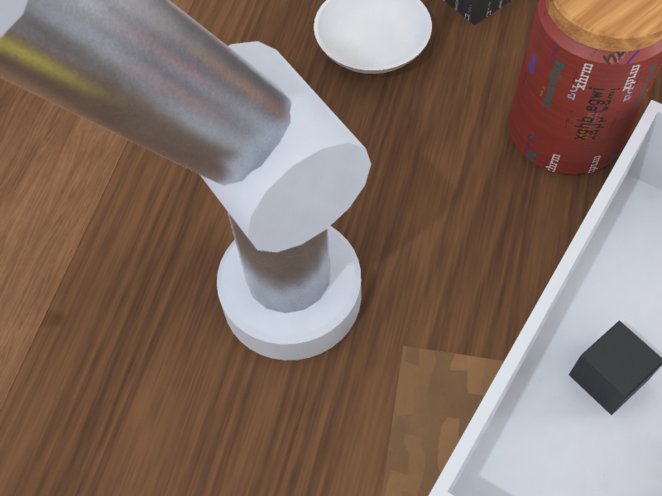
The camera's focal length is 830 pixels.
Prompt: Is it the cube at (616, 367) or the bowl at (372, 33) that's farther from the camera?
Response: The bowl

Prompt: When you look at this picture and think about how far things are from the camera, which would you say is nearer, pixel (626, 64) or pixel (35, 191)?
Response: Pixel (626, 64)

Prompt: the depth at pixel (657, 85), in cm?
Response: Approx. 64.3 cm

Prompt: Determine whether pixel (77, 6) or pixel (165, 1) is closer to the camera.
Response: Pixel (77, 6)

Prompt: Estimate the distance from the camera to pixel (590, 388). Use cm.
Response: Approx. 51.2 cm

Prompt: Tell me the distance from the viewpoint to pixel (630, 250). Use cm.
Response: Approx. 56.8 cm

Prompt: Could you tell me how far apart the cube at (616, 367) and pixel (630, 250) really are, in cm?
Response: Approx. 11.0 cm

